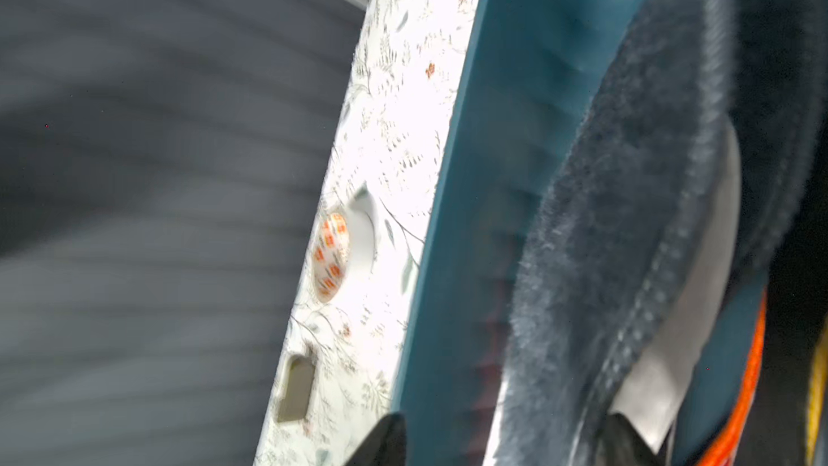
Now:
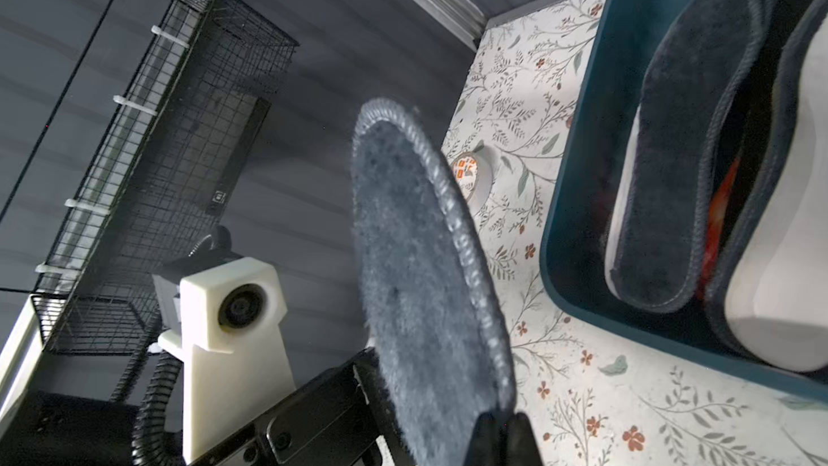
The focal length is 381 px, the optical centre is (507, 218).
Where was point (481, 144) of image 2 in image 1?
[364, 188]
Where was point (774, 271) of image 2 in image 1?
out of view
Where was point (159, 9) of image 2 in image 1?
out of view
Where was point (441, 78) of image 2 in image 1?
[325, 61]
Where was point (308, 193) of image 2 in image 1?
[145, 256]
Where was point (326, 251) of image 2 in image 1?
[194, 319]
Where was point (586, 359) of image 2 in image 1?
out of view
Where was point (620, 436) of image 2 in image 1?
out of view
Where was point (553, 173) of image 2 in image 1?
hidden
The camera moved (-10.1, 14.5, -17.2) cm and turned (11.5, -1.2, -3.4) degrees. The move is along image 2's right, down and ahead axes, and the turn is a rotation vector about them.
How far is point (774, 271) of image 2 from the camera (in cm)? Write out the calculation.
In image 1: out of view, so can't triangulate
Estimated depth ≈ 22.0 cm
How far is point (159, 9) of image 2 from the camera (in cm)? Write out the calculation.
In image 1: out of view, so can't triangulate
Estimated depth ≈ 47.9 cm
